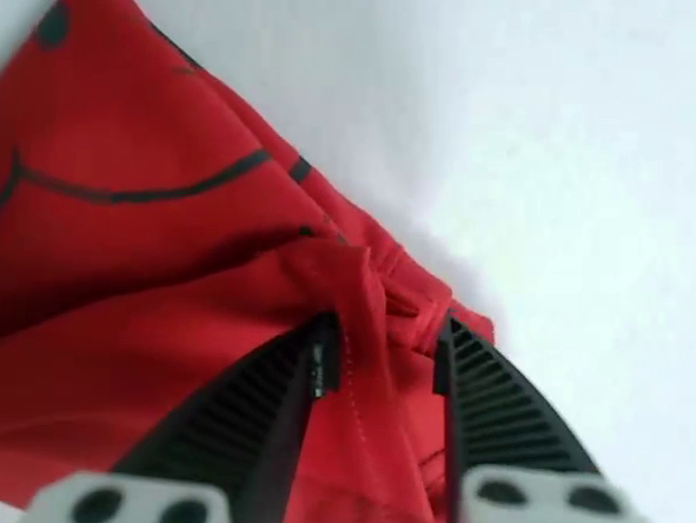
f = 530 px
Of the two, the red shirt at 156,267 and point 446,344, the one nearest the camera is point 446,344.
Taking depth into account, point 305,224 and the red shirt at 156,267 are 4.1 cm apart.
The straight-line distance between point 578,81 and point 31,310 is 15.9 cm.
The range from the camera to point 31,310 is 14.3 cm.
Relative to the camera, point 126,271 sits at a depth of 14.1 cm.
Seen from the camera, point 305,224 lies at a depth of 13.8 cm.
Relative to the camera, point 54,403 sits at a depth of 14.0 cm.
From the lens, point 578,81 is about 14.5 cm away.
